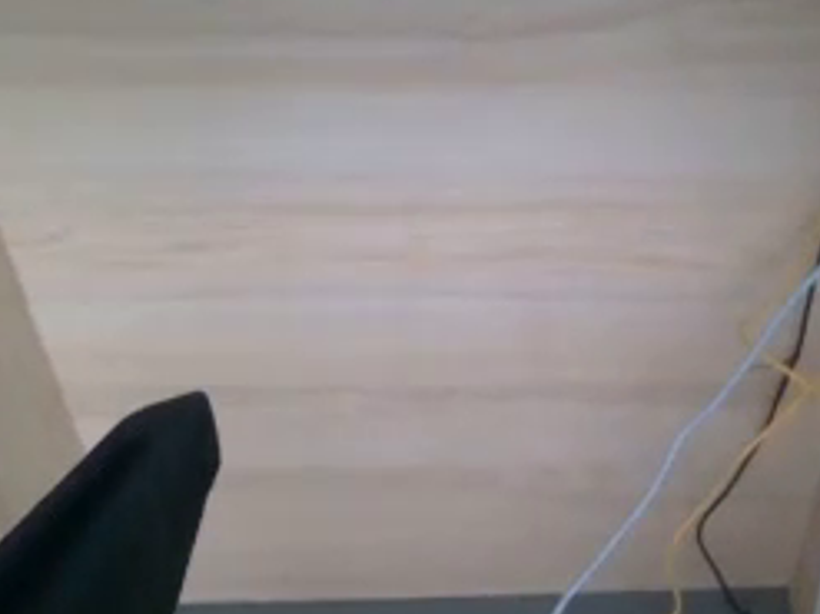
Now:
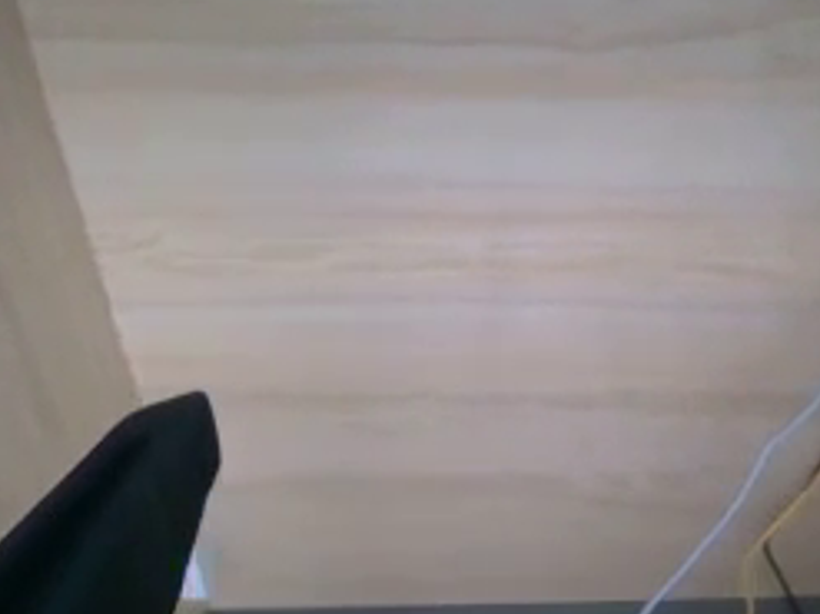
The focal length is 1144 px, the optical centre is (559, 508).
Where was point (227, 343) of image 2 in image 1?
[150, 337]
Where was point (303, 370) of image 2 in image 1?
[223, 362]
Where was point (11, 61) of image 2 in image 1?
out of view
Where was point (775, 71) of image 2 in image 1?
[675, 59]
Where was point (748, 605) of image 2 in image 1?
[676, 597]
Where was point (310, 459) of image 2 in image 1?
[236, 452]
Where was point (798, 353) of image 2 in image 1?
[718, 343]
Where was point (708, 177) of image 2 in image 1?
[616, 166]
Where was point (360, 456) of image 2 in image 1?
[286, 449]
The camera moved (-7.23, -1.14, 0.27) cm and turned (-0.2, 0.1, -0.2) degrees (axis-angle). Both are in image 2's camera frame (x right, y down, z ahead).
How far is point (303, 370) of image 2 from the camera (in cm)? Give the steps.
In image 1: (223, 362)
Lens distortion: small
Corrected for the turn = (223, 362) rotated by (0.2, -0.1, 0.2) degrees = (221, 357)
Parallax in x = 221 − 303 = -82 px
Pixels from centre = 221 − 559 = -338 px
Depth = (focal length × move right − pixels from centre × move ahead) ÷ parallax = (1144 × (-7.23) − (-338) × 0.27) ÷ (-82) = (-8271.12 − (-91.26)) ÷ (-82) = -8179.86 ÷ (-82) = 99.8 cm
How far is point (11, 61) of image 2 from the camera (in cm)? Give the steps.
In image 1: out of view, so can't triangulate
Depth by eye ≈ 75.2 cm
